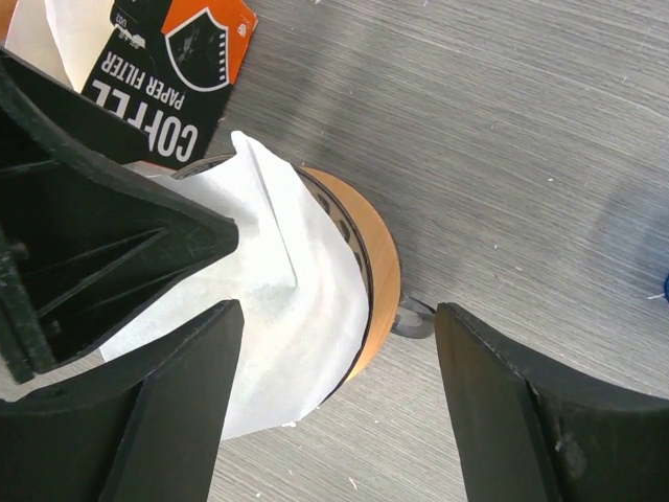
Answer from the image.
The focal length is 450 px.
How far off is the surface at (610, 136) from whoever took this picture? 30 cm
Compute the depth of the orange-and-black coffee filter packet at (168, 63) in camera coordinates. 28 cm
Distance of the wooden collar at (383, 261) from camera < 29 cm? Yes
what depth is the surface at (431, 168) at 32 cm
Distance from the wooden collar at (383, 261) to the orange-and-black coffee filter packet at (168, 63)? 19 cm
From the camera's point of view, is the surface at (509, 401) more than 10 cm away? No
